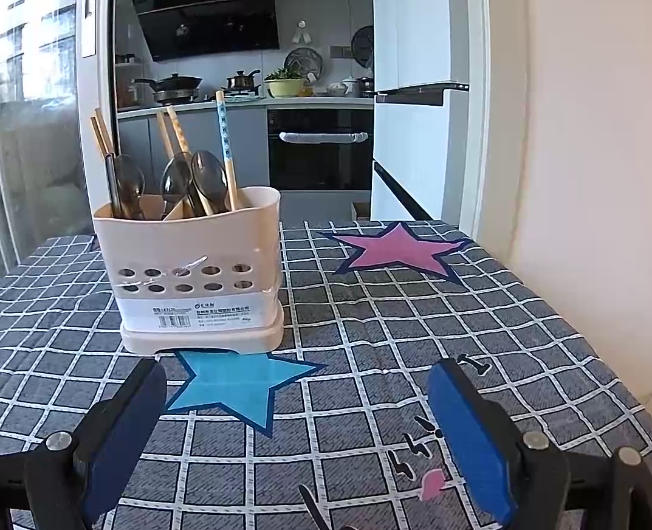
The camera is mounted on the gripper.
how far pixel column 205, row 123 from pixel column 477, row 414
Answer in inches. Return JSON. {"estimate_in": 79.9}
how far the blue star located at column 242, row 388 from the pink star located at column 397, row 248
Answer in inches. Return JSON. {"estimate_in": 13.4}
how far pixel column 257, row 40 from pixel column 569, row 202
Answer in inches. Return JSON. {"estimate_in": 88.4}
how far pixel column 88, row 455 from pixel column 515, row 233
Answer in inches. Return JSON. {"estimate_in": 24.6}
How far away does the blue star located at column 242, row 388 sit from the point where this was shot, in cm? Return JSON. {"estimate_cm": 27.6}
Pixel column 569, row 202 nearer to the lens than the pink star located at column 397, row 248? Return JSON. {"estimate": true}
